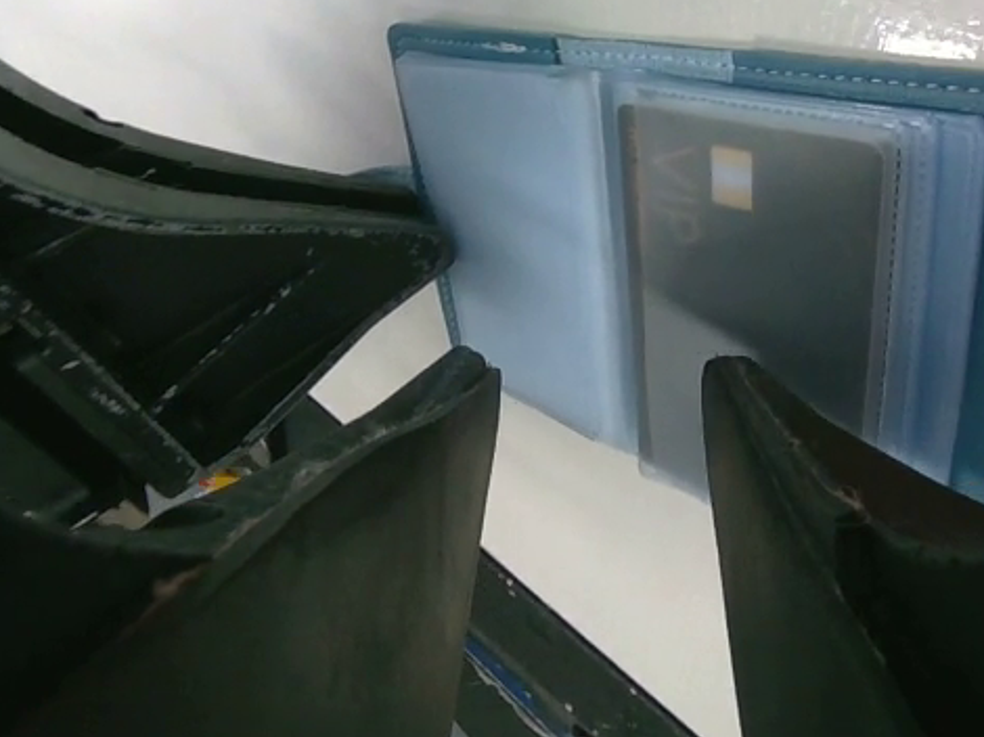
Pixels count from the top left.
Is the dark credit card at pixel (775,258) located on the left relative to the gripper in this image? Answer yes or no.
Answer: No
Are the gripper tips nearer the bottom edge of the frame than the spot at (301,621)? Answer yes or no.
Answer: No
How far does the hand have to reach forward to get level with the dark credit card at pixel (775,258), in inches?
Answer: Approx. 0.6 inches
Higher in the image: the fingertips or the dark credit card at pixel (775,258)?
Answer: The dark credit card at pixel (775,258)
